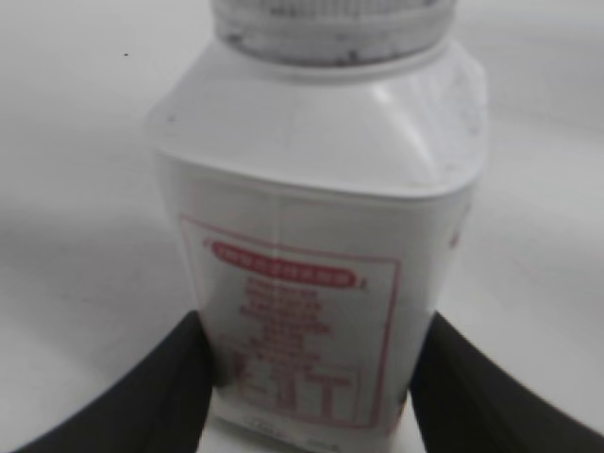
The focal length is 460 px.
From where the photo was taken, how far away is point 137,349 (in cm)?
14.3

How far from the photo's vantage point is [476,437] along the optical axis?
81mm

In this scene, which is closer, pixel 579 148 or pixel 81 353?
pixel 81 353

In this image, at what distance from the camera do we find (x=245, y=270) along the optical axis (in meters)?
0.085

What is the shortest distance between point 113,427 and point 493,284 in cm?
13.8

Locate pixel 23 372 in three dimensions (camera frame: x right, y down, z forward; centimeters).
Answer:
(-8.0, 4.6, 13.5)

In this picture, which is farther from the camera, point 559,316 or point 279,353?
point 559,316

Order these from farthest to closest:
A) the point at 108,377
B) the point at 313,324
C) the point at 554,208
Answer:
1. the point at 554,208
2. the point at 108,377
3. the point at 313,324

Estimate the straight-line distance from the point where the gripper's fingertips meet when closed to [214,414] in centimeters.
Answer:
3.4

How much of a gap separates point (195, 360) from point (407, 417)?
6.7cm

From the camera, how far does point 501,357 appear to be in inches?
5.81

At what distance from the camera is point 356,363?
9.3 centimetres

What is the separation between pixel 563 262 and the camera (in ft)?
0.589

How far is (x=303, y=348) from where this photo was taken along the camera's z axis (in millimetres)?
92

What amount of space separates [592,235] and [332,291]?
0.157m

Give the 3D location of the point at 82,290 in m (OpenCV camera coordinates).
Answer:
(-0.074, 0.027, 0.158)

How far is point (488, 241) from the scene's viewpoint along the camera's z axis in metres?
0.185

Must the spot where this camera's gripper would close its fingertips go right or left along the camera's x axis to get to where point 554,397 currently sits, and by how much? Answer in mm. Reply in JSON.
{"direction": "right", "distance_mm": 72}

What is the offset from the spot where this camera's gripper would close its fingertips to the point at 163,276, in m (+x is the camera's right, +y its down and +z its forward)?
(-0.052, -0.012, 0.044)

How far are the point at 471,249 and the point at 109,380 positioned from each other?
13.4 cm

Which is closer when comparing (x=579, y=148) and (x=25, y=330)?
(x=25, y=330)

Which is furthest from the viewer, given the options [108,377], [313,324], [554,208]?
[554,208]

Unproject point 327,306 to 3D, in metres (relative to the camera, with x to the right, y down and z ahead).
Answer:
(0.005, 0.017, 0.085)

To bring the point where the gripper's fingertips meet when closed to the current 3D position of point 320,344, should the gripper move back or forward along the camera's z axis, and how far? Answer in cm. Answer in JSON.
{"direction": "back", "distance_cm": 2.9}

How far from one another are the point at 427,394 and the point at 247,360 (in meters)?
0.041

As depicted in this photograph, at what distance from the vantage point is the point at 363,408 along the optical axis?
10.1cm

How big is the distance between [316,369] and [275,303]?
0.019 metres
